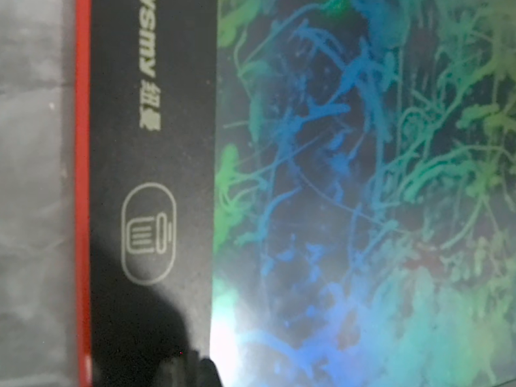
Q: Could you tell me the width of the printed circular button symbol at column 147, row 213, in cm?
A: 1.2 centimeters.
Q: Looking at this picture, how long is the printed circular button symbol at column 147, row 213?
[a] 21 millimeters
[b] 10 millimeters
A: [a]
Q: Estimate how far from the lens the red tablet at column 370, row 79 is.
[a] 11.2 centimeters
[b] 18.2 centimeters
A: [a]
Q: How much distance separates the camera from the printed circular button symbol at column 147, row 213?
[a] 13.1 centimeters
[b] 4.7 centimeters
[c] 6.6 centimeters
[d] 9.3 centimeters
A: [d]
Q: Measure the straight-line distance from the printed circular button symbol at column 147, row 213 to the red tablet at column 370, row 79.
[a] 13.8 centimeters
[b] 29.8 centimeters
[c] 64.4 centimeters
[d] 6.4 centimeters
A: [d]
